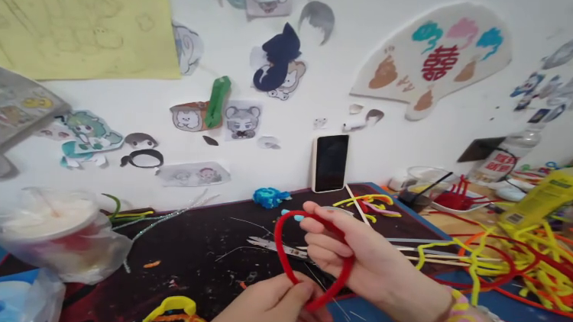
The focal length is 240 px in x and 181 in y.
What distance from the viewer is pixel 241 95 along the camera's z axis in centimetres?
41.7

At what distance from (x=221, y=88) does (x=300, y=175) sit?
28.5cm

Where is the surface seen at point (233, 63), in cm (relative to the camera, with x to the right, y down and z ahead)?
(-8.0, -18.1, 38.7)

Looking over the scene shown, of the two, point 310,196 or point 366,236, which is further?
point 310,196

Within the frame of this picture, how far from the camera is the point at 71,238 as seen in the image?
219 millimetres

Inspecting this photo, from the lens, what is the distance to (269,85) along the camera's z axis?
42.8cm

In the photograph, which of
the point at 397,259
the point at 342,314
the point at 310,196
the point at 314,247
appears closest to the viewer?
the point at 397,259

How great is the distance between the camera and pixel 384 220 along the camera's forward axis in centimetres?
47.4

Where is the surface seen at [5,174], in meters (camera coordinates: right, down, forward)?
(-0.455, 0.026, 0.334)

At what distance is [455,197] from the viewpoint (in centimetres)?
60.5

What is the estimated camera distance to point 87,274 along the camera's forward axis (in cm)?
24.7

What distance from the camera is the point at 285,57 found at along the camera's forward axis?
0.416 m

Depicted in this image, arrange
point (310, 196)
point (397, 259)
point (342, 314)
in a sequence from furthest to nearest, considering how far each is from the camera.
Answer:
point (310, 196)
point (342, 314)
point (397, 259)

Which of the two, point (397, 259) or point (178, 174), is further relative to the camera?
point (178, 174)

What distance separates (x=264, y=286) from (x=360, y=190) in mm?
438

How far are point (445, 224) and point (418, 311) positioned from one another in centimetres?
46.5

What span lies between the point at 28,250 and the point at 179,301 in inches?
7.30

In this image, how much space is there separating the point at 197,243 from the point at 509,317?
45.9cm

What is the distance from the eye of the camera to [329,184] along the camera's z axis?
0.632 meters

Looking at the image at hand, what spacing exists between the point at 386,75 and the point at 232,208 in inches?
16.93

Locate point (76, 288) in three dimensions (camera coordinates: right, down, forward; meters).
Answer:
(-0.278, 0.221, 0.249)

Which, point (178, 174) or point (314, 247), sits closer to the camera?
point (314, 247)

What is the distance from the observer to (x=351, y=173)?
1.988ft
